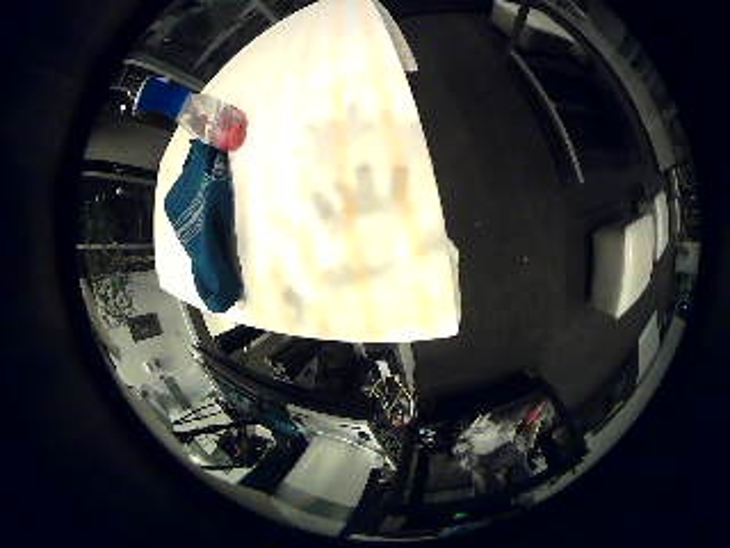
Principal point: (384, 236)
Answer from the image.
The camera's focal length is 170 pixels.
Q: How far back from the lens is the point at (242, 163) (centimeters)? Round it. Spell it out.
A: Twenty-three centimetres
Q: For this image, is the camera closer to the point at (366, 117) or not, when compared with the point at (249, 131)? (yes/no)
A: Yes
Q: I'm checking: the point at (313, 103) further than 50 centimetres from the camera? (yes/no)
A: No
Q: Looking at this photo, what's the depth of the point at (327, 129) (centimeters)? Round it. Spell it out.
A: Twenty centimetres
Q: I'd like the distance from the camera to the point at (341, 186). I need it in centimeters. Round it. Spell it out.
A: Nineteen centimetres
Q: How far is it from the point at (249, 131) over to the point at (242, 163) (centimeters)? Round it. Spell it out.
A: Seven centimetres
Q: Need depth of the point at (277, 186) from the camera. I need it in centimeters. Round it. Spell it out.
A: Twenty-one centimetres
